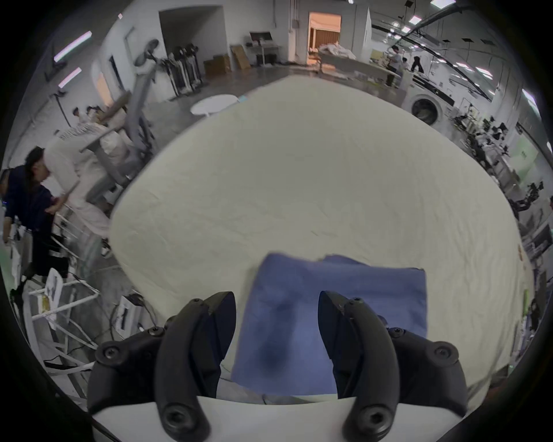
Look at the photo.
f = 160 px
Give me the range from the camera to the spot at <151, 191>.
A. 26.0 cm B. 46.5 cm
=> A. 26.0 cm
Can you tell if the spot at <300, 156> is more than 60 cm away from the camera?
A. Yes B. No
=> B. No
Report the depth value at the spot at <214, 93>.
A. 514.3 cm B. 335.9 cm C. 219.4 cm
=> C. 219.4 cm
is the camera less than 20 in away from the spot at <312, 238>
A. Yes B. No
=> A. Yes
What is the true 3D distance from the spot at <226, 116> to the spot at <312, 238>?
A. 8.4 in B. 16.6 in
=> B. 16.6 in
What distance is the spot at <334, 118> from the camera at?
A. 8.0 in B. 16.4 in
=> B. 16.4 in
